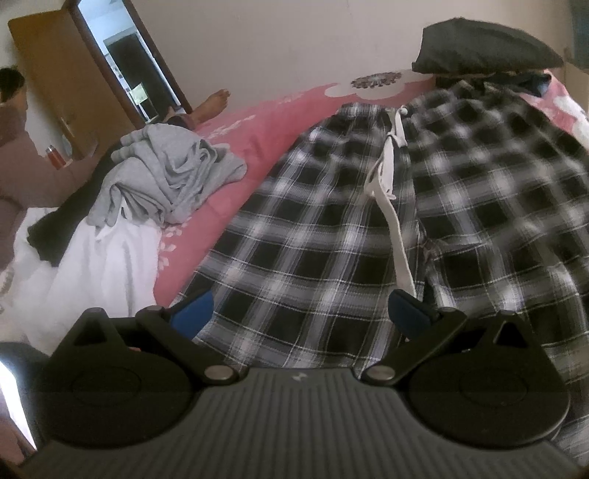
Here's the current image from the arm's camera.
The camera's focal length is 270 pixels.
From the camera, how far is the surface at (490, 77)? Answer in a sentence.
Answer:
From the viewpoint of this photo, the surface at (490, 77) is 302mm away.
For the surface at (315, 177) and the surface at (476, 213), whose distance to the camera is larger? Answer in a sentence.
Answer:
Checking the surface at (315, 177) against the surface at (476, 213), the farther from the camera turns out to be the surface at (315, 177).
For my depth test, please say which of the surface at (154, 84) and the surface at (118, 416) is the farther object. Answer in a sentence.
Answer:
Between the surface at (154, 84) and the surface at (118, 416), the object deeper in the scene is the surface at (154, 84).
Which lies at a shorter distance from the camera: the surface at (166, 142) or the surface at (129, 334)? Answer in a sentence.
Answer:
The nearer to the camera, of the surface at (166, 142) and the surface at (129, 334), is the surface at (129, 334).
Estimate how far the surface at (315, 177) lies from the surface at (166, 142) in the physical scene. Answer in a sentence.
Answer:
The Euclidean distance from the surface at (166, 142) to the surface at (315, 177) measures 253mm.
